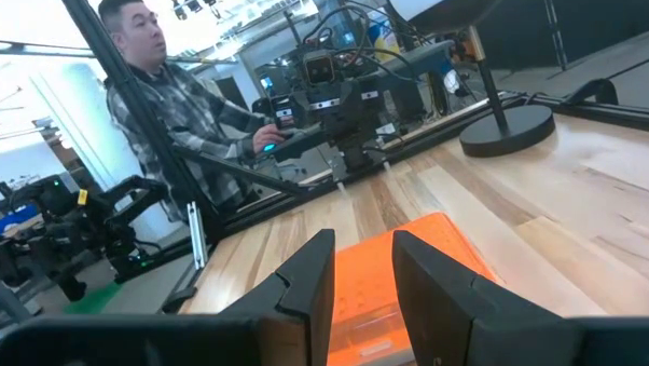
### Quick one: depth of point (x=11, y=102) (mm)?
Point (x=11, y=102) sits about 3589mm away.

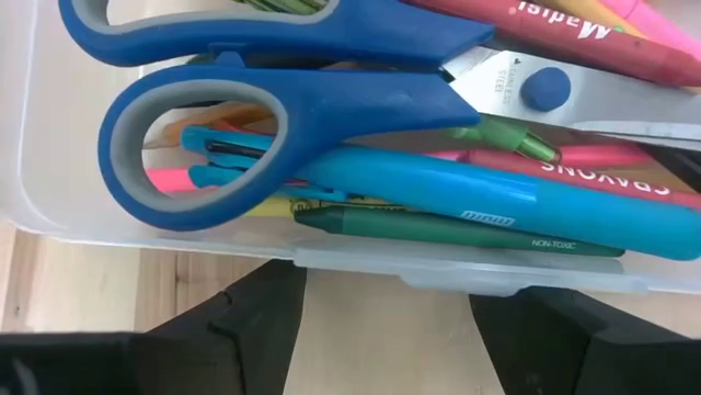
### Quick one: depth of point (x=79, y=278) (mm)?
Point (x=79, y=278) sits about 105mm away.

